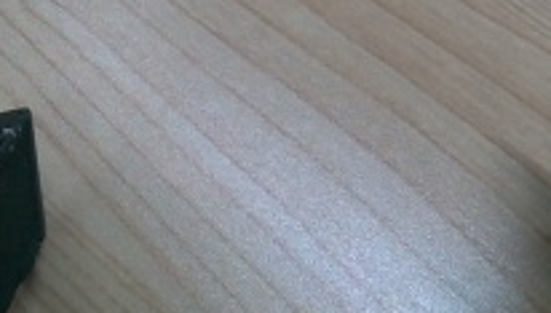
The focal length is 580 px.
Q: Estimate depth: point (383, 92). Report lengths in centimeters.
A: Close to 11.2 centimeters.
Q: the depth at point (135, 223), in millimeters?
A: That's 101 millimeters.
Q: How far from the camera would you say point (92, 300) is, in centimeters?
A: 9.6 centimeters or so.
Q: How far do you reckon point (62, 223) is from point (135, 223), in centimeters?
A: Somewhere around 1.3 centimeters.
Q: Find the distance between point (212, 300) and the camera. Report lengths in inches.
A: That's 3.8 inches.
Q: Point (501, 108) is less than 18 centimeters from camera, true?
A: yes
